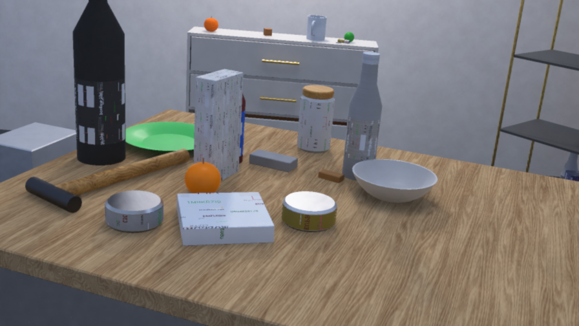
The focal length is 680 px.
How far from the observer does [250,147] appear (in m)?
1.386

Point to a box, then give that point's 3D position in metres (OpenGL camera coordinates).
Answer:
[218, 120], at (-0.120, 0.072, -1.144)

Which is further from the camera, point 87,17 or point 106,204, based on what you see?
point 87,17

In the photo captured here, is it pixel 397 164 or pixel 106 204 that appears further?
pixel 397 164

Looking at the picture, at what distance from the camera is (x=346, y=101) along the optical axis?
2831 millimetres

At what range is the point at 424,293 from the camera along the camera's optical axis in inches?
34.44

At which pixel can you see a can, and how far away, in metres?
[134,211], 0.967 metres

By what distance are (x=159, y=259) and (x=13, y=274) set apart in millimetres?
1725

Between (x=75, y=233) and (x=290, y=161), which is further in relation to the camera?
(x=290, y=161)

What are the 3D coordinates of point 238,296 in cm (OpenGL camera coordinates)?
(-6.4, -16.5, -83.6)

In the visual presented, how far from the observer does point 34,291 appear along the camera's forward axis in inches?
91.20

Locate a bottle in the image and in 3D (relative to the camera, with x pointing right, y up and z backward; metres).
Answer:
(363, 117), at (0.132, 0.081, -1.207)

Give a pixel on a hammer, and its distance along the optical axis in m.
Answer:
[99,180], 1.110 m

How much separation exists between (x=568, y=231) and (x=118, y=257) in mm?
710

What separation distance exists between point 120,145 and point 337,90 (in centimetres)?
168.1

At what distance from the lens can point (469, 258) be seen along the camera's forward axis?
98.1 cm

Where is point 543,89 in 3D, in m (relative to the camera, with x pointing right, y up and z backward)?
(1.016, 0.293, -2.701)

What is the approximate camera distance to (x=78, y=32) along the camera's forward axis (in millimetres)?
1155

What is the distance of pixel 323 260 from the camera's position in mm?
942

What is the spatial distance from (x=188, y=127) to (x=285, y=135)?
21.1cm

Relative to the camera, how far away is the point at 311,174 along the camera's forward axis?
1.259 metres
